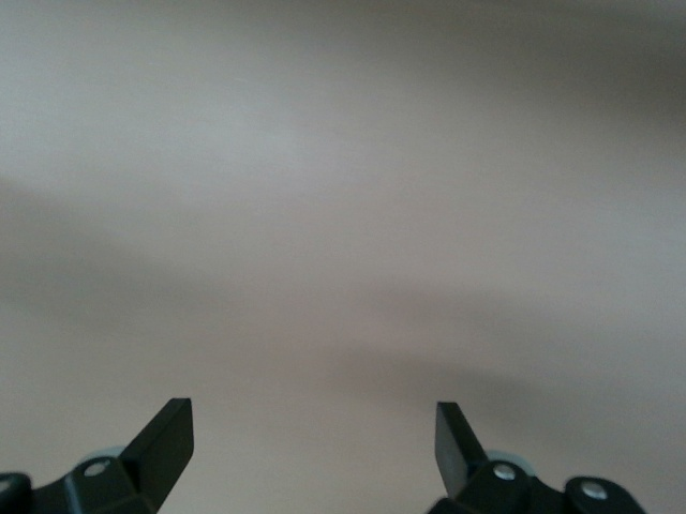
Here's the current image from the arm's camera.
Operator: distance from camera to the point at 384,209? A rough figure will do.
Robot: 420 millimeters
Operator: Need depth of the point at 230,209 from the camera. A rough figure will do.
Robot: 439 millimeters
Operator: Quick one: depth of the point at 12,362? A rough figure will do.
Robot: 481 millimeters
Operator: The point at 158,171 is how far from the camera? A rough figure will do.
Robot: 445 millimeters
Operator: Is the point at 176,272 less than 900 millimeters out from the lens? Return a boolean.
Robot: true
